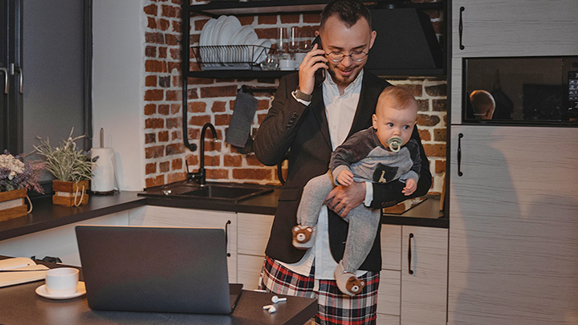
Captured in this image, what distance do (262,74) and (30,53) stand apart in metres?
1.22

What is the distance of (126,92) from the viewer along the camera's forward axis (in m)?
3.51

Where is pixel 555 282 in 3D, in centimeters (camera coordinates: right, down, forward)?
(116, 52, 265)

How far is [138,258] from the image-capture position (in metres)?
1.41

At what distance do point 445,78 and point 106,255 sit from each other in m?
2.32

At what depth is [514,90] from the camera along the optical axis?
2.69 m

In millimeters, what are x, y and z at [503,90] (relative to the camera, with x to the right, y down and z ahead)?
(953, -321, 2703)

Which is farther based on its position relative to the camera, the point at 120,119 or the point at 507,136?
the point at 120,119

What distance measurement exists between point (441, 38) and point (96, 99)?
200 centimetres

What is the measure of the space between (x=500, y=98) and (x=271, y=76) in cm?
127

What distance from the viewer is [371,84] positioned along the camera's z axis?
2131mm

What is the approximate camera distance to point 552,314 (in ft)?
8.76

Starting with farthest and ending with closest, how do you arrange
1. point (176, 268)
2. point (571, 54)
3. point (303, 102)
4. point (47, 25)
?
point (47, 25) → point (571, 54) → point (303, 102) → point (176, 268)

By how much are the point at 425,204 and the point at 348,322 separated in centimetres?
120

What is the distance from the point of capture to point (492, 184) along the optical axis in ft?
8.94

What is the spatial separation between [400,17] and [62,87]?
1896 mm

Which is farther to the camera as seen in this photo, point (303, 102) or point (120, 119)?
point (120, 119)

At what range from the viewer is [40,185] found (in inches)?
119

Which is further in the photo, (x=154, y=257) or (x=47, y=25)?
(x=47, y=25)

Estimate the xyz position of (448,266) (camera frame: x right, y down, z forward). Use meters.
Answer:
(0.72, 0.47, 2.76)

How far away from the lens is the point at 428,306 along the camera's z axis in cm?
279

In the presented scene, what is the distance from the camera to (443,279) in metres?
2.77

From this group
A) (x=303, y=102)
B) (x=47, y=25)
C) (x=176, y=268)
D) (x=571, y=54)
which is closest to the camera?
(x=176, y=268)
